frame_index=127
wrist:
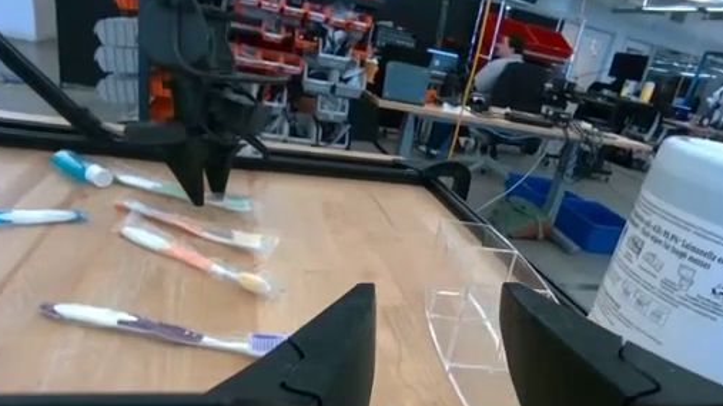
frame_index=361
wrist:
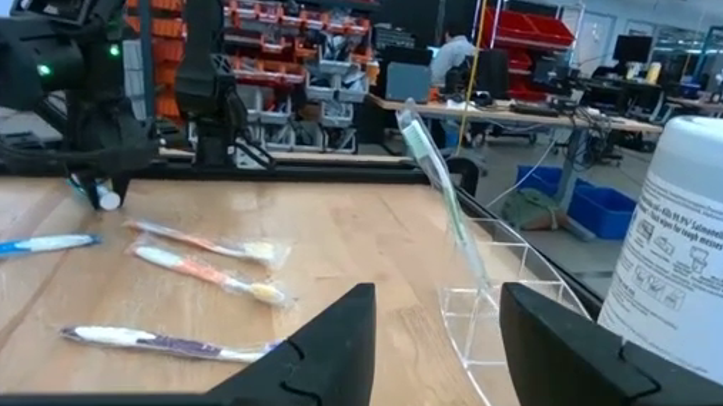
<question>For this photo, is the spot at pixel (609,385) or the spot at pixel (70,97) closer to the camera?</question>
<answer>the spot at pixel (609,385)</answer>
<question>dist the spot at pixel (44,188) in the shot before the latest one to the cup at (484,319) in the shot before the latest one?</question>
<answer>approx. 50.2 centimeters</answer>
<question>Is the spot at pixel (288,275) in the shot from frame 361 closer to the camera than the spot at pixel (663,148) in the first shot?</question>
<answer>nope</answer>
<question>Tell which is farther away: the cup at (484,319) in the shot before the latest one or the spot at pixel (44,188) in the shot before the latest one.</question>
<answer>the spot at pixel (44,188) in the shot before the latest one</answer>
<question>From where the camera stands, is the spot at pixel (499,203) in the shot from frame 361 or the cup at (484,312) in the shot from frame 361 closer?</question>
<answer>the cup at (484,312) in the shot from frame 361</answer>
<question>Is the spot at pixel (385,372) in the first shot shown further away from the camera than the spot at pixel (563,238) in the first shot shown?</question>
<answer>nope</answer>
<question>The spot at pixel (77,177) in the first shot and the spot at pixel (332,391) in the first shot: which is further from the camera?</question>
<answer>the spot at pixel (77,177) in the first shot</answer>
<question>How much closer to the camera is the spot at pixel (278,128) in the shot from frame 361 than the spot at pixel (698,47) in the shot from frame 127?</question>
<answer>245.5 centimeters</answer>
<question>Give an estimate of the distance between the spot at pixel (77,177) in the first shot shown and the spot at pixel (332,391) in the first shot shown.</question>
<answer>approx. 62.1 centimeters</answer>
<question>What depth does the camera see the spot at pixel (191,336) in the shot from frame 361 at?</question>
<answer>approx. 36.1 centimeters</answer>
